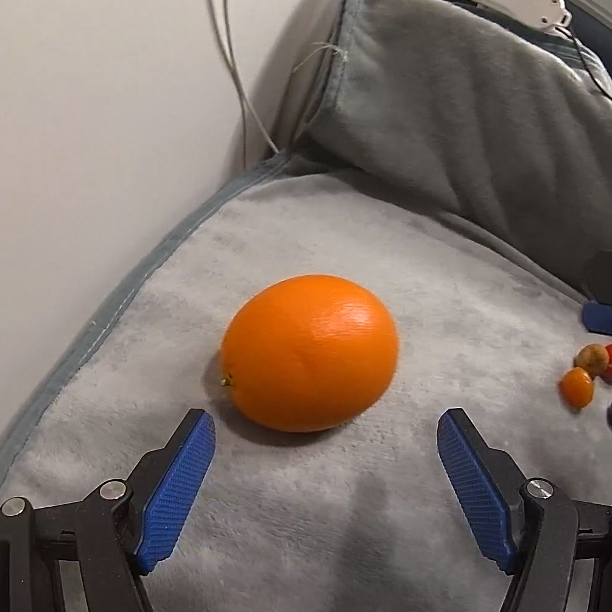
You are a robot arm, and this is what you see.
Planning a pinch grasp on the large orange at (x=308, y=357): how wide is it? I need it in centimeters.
My estimate is 7.1 cm.
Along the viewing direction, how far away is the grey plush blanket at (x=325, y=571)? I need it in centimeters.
Somewhere near 11.5 cm.
